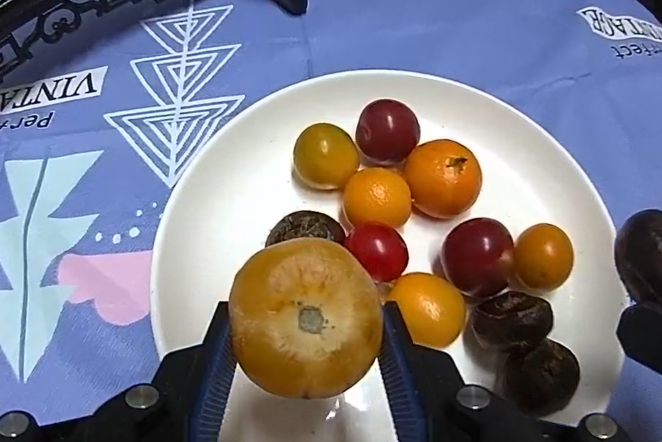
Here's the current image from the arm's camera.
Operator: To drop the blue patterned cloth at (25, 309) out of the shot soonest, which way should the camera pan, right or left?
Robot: right
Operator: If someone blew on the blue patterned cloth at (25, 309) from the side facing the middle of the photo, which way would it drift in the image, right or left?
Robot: left
